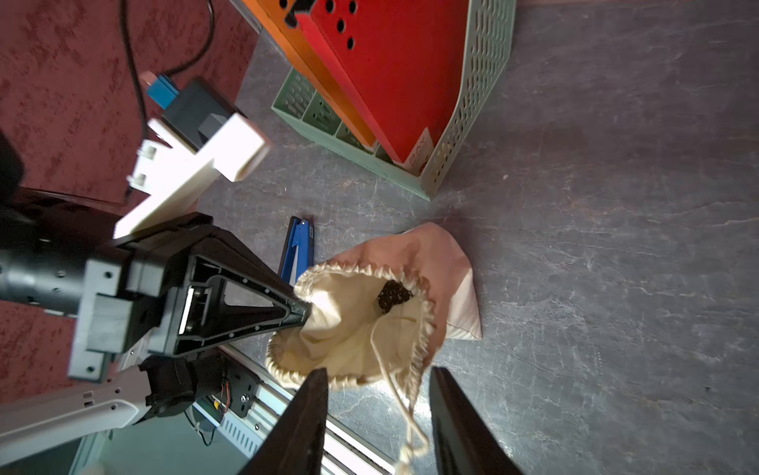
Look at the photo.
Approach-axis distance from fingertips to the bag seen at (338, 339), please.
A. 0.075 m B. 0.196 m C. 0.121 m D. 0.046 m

A. 0.075 m

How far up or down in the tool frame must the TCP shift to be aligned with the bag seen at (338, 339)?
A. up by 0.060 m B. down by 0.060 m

B. down by 0.060 m

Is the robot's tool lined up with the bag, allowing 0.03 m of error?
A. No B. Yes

A. No

